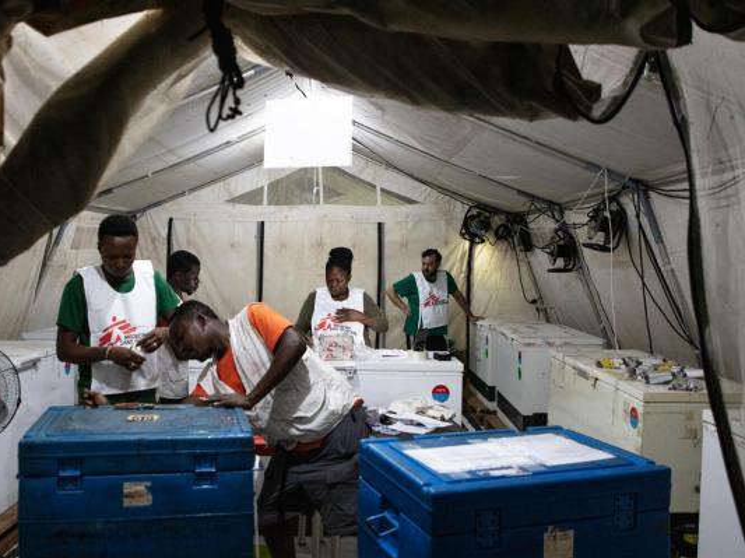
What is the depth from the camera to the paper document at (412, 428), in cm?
276.0
